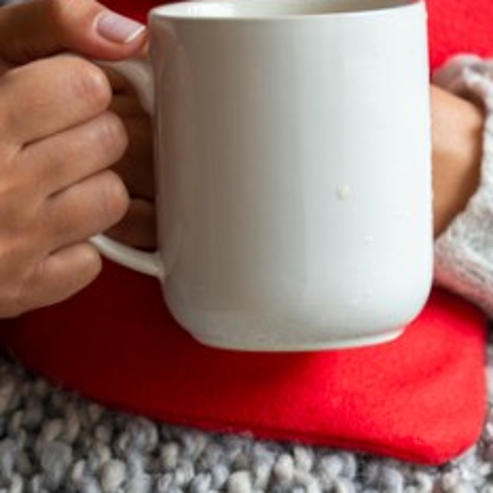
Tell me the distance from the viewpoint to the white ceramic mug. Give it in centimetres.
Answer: approximately 74.7 centimetres
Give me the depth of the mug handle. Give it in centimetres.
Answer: approximately 78.5 centimetres
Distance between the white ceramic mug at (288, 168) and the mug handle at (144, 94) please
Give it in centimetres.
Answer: approximately 5.9 centimetres
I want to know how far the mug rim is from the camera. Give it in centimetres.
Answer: approximately 79.8 centimetres
